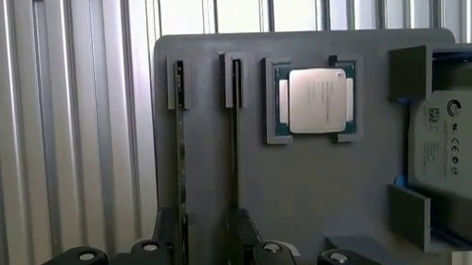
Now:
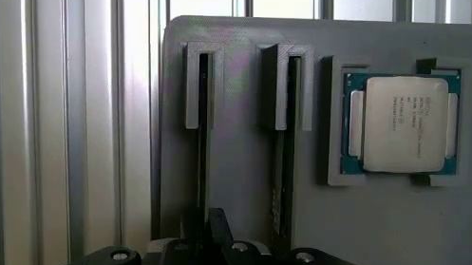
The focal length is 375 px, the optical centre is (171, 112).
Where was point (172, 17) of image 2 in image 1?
[161, 36]
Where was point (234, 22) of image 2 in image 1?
[199, 38]
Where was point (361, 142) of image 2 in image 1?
[287, 114]
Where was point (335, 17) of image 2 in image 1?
[273, 30]
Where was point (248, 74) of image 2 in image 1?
[212, 72]
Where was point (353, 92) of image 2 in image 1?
[281, 81]
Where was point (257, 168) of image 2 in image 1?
[222, 134]
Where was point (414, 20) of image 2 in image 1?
[330, 28]
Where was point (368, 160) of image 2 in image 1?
[293, 125]
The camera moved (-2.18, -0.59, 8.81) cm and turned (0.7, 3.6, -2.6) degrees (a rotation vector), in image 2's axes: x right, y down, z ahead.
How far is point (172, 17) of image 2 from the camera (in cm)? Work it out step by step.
Same point in image 1: (161, 36)
Lens distortion: small
Without the rotation = (161, 36) rotated by (-0.7, -3.6, 2.6) degrees = (141, 40)
Parallax in x = 141 − 172 = -31 px
Pixels from centre = 141 − 171 = -30 px
Depth = (focal length × move right − pixels from centre × move ahead) / parallax = (375 × (-2.18) − (-30) × 8.81) / (-31) = (-817.5 − (-264.3)) / (-31) = -553.2 / (-31) = 17.8 cm
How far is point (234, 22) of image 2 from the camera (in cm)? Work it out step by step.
Same point in image 1: (199, 38)
Lens distortion: small
Without the rotation = (199, 38) rotated by (-0.7, -3.6, 2.6) degrees = (179, 44)
Parallax in x = 179 − 234 = -55 px
Pixels from centre = 179 − 171 = 8 px
Depth = (focal length × move right − pixels from centre × move ahead) / parallax = (375 × (-2.18) − 8 × 8.81) / (-55) = (-817.5 − 70.48) / (-55) = -887.98 / (-55) = 16.1 cm
